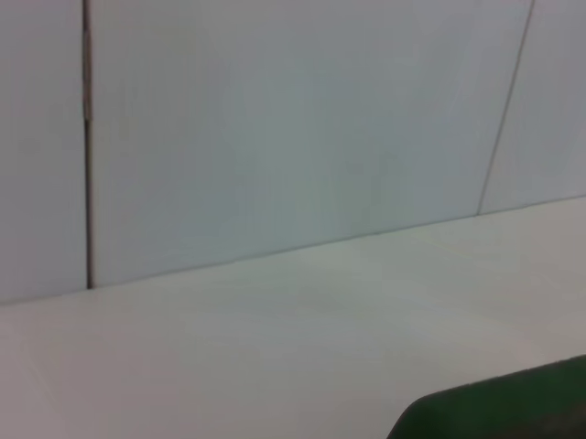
Of the spot at pixel [177, 348] and the spot at pixel [569, 220], nearest the camera position is the spot at pixel [177, 348].
The 3D distance between the spot at pixel [104, 374] and the spot at pixel [236, 227] comes to 0.149 metres.
The Euclidean distance from the spot at pixel [146, 296] to the spot at pixel [569, 220] measures 0.457 metres.
